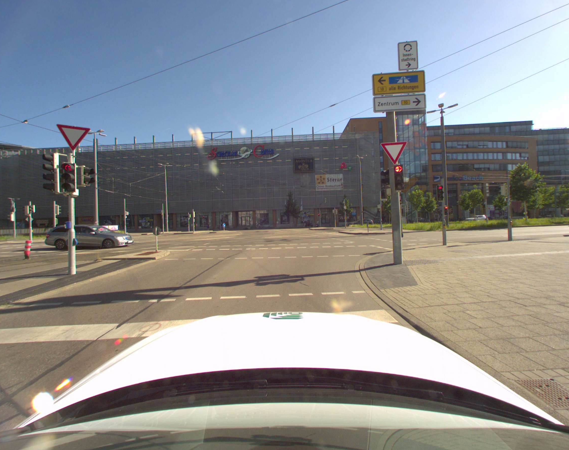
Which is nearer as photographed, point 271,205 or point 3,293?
point 3,293

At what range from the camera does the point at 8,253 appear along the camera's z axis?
43.8ft

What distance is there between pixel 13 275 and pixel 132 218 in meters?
66.2

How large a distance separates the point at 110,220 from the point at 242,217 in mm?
35588

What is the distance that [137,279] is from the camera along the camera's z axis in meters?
6.39

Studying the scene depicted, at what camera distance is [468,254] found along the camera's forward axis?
9086 millimetres

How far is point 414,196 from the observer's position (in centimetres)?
4373

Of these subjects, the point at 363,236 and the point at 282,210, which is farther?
the point at 282,210

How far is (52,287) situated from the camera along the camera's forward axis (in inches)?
222

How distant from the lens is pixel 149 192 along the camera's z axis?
63740 mm

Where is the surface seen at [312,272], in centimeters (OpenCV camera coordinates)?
(83, 137, 721)

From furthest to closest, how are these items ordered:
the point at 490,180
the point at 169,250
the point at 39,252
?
1. the point at 490,180
2. the point at 39,252
3. the point at 169,250

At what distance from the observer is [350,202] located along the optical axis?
62089 mm

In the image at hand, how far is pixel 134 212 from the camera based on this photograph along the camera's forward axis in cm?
6436

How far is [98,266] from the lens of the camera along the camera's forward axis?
829 centimetres

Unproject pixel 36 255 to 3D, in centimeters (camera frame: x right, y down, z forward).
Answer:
(-1255, 154, 1211)

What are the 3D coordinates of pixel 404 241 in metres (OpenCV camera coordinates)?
(7.55, 1.01, 15.55)

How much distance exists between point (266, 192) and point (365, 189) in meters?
25.2

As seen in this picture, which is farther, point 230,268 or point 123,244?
point 123,244

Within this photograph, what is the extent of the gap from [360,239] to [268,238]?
7.05 meters

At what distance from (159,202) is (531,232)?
226ft

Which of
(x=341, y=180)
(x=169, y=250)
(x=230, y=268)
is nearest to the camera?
(x=230, y=268)

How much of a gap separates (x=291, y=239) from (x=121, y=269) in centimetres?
1246
